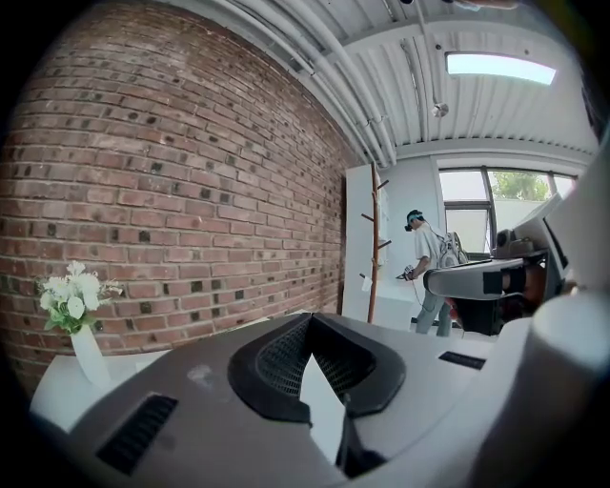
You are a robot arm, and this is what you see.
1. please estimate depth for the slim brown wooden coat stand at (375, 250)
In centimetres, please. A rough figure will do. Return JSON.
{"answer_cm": 83}
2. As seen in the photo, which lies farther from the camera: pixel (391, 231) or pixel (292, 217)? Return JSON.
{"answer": "pixel (391, 231)"}
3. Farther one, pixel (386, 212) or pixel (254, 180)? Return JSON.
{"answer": "pixel (386, 212)"}
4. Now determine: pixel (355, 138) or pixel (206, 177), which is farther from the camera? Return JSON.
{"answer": "pixel (355, 138)"}
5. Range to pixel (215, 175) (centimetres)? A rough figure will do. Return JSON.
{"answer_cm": 49}
